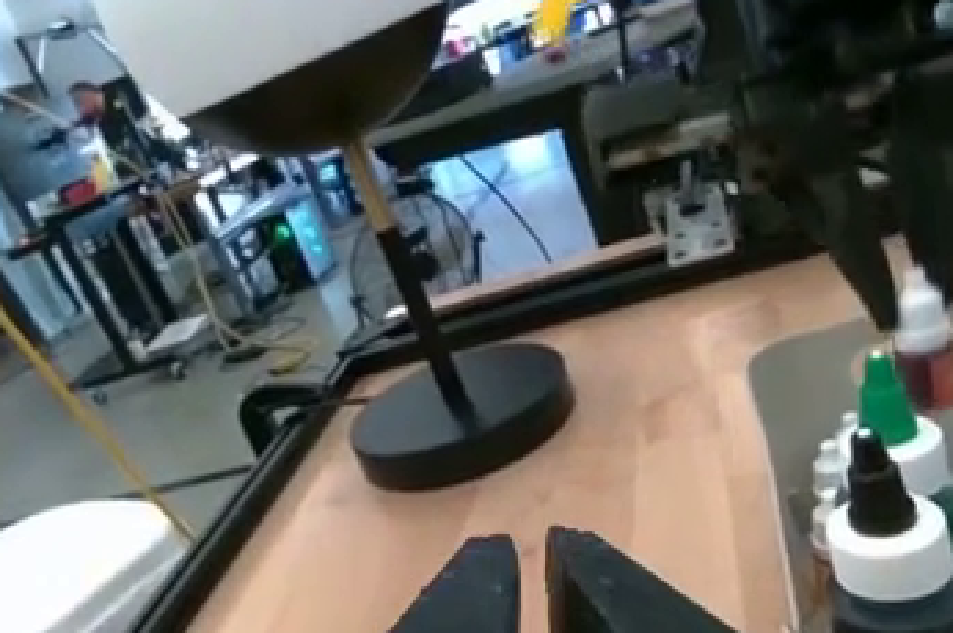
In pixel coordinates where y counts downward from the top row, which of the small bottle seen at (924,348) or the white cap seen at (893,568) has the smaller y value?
the small bottle
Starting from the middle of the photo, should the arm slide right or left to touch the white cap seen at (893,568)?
right
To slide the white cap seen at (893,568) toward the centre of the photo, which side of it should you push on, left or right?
right
